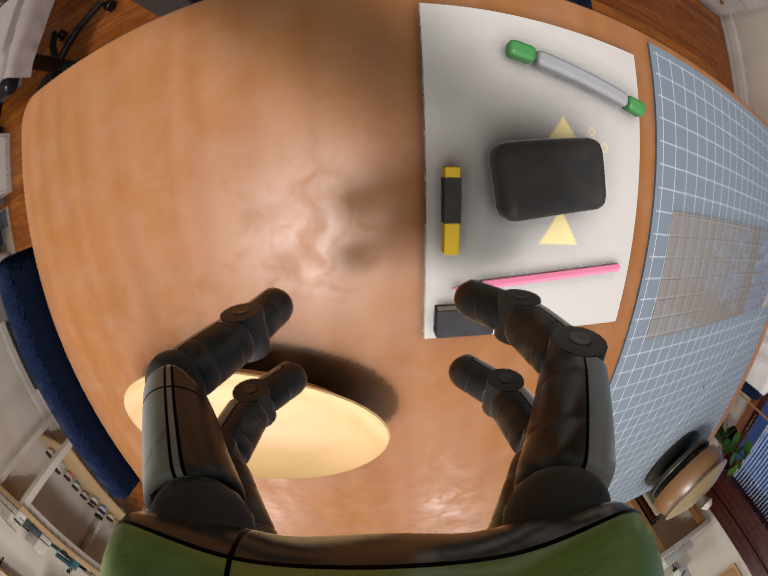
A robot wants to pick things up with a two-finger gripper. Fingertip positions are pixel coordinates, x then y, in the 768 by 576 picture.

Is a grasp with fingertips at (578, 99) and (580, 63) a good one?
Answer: Yes

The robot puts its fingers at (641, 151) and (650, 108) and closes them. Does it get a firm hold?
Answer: No

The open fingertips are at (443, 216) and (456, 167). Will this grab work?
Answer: No

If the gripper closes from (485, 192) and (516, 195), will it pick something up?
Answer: No

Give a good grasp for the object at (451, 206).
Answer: [[426, 210], [471, 211]]

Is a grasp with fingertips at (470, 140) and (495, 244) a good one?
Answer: No

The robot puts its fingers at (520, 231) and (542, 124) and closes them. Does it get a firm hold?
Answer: Yes

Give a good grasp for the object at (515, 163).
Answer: [[536, 125], [547, 225]]

